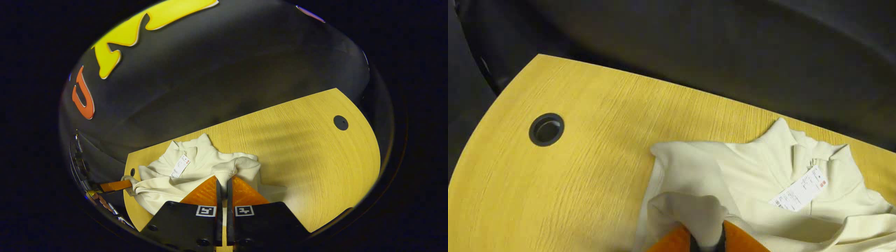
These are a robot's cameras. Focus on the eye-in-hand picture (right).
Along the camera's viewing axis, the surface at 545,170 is 0.264 meters out.
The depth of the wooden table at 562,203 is 0.244 meters.
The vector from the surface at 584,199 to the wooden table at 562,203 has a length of 0.034 meters.
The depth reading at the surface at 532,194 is 0.243 meters.
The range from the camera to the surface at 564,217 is 0.233 meters.
